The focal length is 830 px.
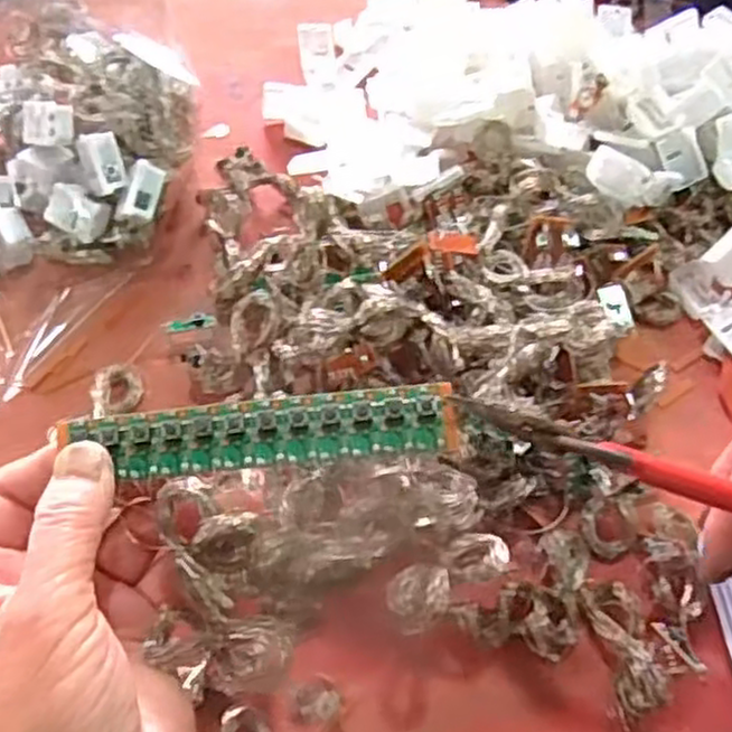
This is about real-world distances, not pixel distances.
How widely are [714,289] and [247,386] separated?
230 mm

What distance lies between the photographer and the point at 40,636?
0.215 metres

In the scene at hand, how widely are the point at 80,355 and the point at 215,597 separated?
0.547ft

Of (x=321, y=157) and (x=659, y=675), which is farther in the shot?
(x=321, y=157)

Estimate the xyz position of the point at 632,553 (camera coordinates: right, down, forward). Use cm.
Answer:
(10.6, 7.5, 33.5)

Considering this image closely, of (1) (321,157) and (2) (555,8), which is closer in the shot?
(1) (321,157)

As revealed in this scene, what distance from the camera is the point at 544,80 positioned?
1.439 feet

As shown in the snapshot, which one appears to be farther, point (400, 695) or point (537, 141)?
point (537, 141)

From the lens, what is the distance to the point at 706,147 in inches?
16.94

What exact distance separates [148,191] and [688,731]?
310mm

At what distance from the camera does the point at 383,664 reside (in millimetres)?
307

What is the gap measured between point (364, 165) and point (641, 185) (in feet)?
0.442

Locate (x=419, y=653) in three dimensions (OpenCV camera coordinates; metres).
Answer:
(0.019, 0.107, 0.310)

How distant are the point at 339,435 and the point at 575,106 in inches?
10.02

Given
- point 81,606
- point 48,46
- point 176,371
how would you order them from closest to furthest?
point 81,606
point 176,371
point 48,46

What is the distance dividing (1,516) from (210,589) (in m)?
0.073

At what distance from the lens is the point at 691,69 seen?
43.9 centimetres

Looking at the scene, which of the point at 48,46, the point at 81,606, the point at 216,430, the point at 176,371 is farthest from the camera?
the point at 48,46

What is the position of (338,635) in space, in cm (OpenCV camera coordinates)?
(-1.1, 10.1, 31.0)

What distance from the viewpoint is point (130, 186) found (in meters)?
0.373

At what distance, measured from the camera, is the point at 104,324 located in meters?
0.382

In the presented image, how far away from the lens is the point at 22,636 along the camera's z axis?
0.711ft

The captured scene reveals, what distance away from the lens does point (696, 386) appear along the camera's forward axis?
1.256 feet
